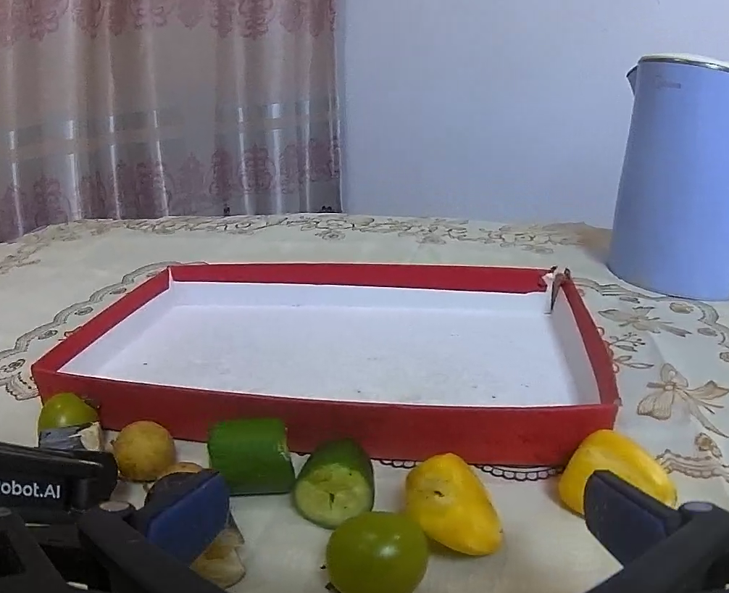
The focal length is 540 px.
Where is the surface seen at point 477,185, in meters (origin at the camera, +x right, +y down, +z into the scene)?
(0.265, -0.269, 1.255)

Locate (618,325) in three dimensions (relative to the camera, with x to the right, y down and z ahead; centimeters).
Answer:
(19.2, 1.9, 37.8)

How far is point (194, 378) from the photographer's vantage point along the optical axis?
12.53 inches

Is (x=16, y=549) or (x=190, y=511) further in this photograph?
(x=190, y=511)

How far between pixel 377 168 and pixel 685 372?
118.2cm

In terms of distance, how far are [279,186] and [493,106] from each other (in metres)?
0.581

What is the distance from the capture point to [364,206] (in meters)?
1.464

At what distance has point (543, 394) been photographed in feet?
0.946

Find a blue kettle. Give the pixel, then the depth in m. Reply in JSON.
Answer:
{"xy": [691, 188], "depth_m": 0.416}

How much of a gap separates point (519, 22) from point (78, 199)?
1.001 m

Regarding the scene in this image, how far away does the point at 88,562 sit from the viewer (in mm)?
75

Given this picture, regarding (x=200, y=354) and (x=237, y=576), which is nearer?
(x=237, y=576)

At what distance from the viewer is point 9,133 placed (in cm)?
85.8

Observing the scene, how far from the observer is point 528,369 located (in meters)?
0.315

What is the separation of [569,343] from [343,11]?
128.4 centimetres

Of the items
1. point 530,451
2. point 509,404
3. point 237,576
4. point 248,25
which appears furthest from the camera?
point 248,25

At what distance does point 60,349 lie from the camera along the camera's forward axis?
0.963ft

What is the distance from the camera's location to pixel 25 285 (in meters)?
0.528
